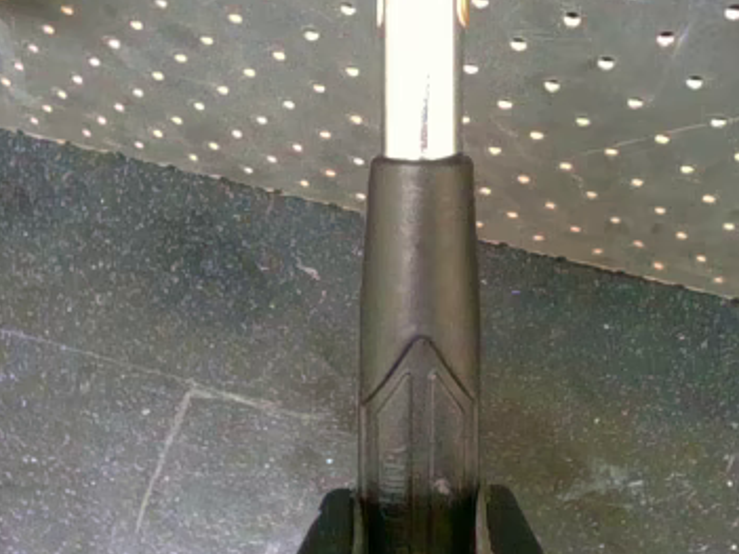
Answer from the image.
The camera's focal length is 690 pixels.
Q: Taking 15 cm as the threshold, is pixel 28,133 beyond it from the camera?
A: yes
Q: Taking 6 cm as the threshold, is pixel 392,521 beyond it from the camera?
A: yes
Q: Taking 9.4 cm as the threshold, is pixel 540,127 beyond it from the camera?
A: yes
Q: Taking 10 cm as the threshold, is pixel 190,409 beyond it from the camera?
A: yes
